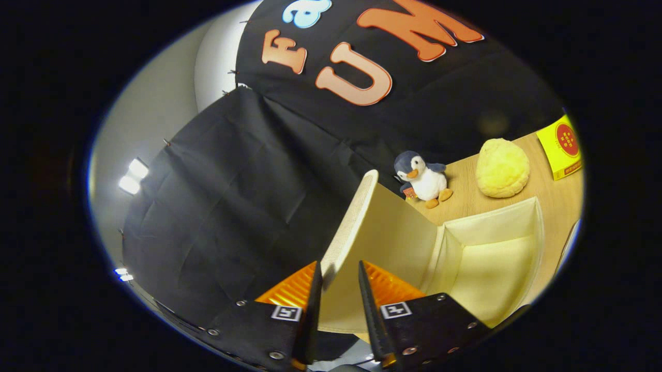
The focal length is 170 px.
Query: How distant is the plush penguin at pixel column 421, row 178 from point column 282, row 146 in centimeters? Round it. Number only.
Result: 75
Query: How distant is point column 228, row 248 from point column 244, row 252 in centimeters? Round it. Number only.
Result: 9
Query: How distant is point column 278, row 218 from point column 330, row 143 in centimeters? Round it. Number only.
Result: 56
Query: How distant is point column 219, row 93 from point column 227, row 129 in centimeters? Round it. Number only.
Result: 57
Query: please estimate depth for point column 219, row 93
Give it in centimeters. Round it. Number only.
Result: 91
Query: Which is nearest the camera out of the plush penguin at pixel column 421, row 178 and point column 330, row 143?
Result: plush penguin at pixel column 421, row 178
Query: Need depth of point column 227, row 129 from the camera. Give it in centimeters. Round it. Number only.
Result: 84
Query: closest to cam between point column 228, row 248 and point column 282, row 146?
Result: point column 228, row 248
